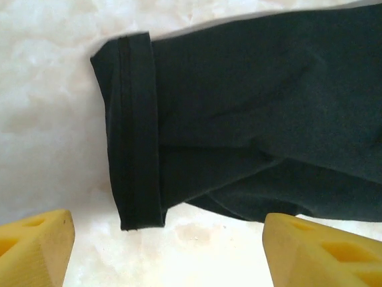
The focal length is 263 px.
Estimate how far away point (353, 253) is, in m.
0.070
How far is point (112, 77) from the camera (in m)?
0.190
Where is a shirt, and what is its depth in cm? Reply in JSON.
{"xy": [258, 127], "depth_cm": 19.1}
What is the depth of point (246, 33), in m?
0.216
